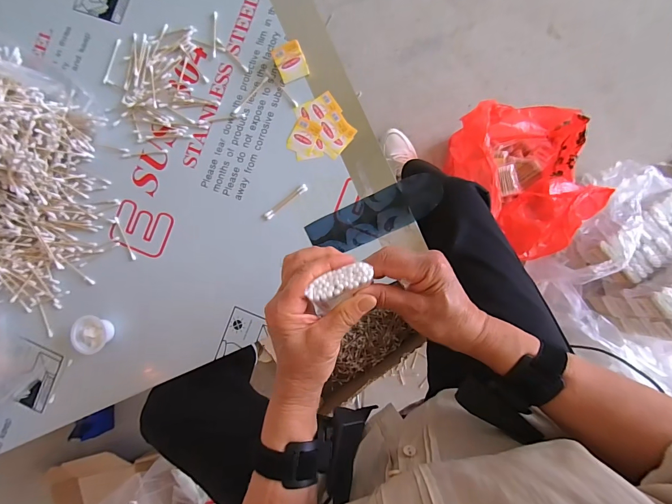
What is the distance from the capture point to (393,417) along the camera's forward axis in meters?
0.387

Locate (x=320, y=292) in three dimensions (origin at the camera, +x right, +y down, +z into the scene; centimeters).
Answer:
(-1.3, 3.3, 27.7)

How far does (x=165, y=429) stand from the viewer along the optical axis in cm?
49.6

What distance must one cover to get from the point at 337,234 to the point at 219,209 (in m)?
0.182

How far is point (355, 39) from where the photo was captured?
3.181 feet

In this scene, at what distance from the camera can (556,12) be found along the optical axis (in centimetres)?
90.1

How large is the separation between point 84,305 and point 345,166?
1.460 feet

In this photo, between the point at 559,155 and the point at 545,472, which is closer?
the point at 545,472

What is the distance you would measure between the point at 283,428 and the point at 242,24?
55.2 centimetres

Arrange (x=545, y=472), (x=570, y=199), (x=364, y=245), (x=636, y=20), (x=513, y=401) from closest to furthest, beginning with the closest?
(x=545, y=472) → (x=513, y=401) → (x=364, y=245) → (x=570, y=199) → (x=636, y=20)

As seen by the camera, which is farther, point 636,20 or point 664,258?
point 636,20

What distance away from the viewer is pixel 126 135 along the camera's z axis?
0.519 meters

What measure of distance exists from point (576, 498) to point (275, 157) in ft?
1.546

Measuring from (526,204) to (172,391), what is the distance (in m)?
0.800

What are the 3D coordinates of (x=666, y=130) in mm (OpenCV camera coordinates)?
(829, -306, 851)

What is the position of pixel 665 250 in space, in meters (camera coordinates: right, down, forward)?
(0.685, -0.004, 0.705)

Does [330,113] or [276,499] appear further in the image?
[330,113]

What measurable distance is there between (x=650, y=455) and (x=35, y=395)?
73.5 centimetres

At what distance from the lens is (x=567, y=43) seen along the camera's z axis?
0.900 metres

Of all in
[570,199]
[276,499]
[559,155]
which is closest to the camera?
[276,499]

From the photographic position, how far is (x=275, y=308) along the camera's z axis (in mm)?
277

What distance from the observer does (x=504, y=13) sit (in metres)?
0.939

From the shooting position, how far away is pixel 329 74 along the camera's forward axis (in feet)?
1.627
